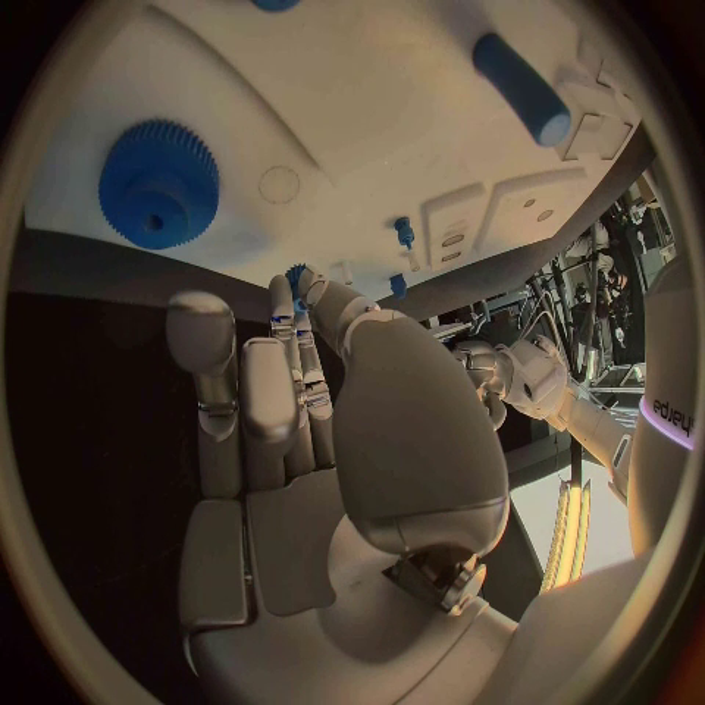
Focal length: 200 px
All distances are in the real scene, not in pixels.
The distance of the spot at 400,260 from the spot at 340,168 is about 14.0 centimetres.
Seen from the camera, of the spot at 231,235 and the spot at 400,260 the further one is the spot at 400,260.
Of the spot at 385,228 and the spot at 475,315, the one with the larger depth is the spot at 475,315.
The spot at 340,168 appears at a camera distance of 8.8 centimetres.
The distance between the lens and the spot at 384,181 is 10.5 centimetres.
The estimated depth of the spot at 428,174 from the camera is 10.3 centimetres.
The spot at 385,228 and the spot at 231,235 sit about 11.9 centimetres from each other.
